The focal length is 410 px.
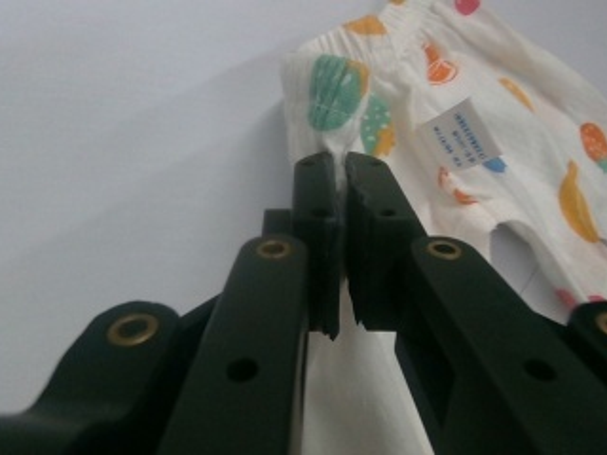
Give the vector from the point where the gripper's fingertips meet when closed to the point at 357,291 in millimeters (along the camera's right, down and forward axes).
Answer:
(7, 19, -13)

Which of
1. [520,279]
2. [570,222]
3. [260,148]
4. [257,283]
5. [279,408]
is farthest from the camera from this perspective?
[570,222]

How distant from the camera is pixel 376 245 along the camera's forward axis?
0.282ft

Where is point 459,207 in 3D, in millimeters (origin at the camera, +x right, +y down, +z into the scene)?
(57, -7, 150)

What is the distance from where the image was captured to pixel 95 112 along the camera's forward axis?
0.435 feet

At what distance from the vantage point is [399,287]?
0.288ft

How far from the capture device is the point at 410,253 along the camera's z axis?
7.9cm

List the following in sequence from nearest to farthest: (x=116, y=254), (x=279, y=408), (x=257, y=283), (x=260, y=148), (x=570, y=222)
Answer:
(x=279, y=408), (x=257, y=283), (x=116, y=254), (x=260, y=148), (x=570, y=222)

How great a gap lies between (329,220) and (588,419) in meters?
0.056

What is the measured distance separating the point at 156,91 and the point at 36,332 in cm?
8.6

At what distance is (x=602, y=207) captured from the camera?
215 millimetres

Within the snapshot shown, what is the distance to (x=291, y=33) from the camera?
0.180 meters

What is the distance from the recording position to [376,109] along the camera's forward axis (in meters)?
0.160

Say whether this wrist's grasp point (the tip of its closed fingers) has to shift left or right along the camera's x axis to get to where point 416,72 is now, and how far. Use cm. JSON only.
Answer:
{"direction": "right", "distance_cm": 4.5}

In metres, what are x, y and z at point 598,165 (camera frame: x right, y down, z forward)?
(0.167, -0.035, 0.230)

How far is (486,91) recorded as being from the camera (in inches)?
7.85

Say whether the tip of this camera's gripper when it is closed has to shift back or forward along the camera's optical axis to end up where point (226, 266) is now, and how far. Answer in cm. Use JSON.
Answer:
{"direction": "forward", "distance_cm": 2.2}

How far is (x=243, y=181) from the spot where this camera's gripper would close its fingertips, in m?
0.046

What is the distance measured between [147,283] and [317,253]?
0.186 ft

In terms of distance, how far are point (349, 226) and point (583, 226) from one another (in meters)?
0.159

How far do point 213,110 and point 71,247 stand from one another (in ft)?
0.221

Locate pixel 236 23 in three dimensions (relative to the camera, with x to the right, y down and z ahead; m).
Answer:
(-0.028, -0.085, 0.170)

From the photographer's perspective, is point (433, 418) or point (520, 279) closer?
point (433, 418)

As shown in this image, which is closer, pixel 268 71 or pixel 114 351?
pixel 114 351

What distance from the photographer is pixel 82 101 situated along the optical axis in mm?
132

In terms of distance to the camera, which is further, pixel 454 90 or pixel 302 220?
pixel 454 90

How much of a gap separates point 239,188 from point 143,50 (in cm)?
6.3
